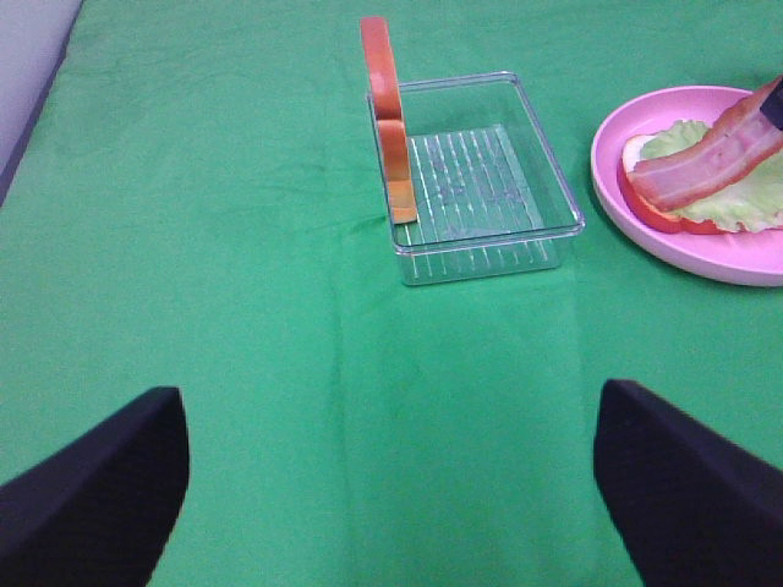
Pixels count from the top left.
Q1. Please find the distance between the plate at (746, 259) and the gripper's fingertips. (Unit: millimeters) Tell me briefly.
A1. That's about 412 mm.

